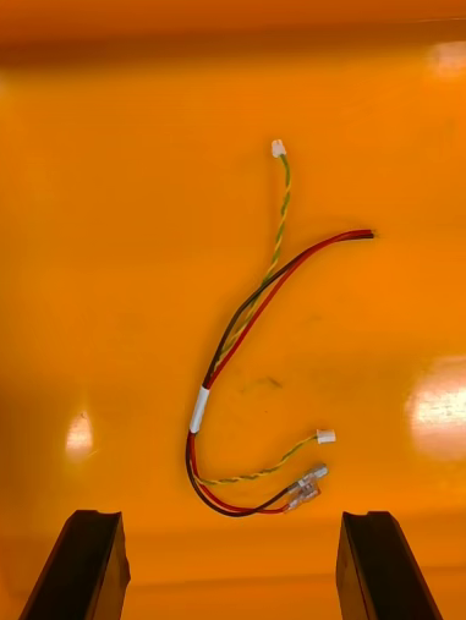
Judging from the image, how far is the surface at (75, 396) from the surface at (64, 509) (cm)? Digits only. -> 6.7
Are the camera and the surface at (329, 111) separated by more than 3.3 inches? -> Yes.
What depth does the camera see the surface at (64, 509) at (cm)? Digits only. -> 24.2
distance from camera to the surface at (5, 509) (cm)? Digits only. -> 24.1
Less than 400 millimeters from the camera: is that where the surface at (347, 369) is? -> Yes.
